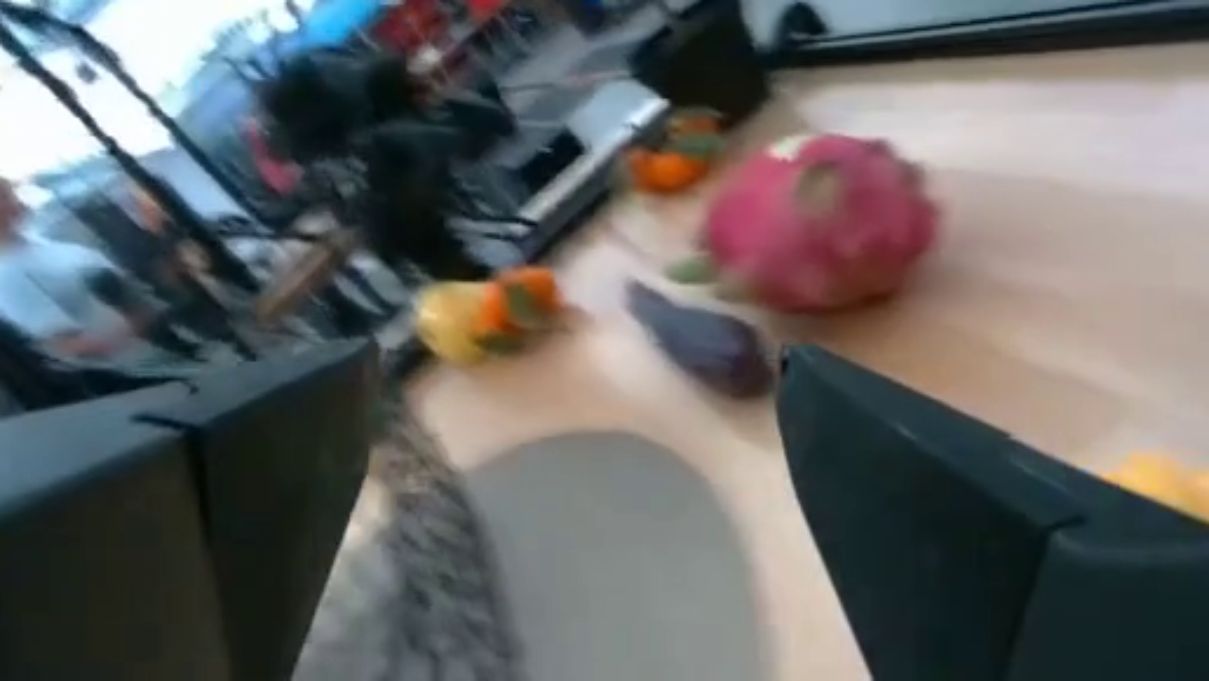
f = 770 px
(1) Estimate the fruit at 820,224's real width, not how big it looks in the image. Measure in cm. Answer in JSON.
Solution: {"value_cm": 11.0}
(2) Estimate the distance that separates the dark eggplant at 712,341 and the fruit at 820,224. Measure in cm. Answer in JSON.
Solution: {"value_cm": 8.8}
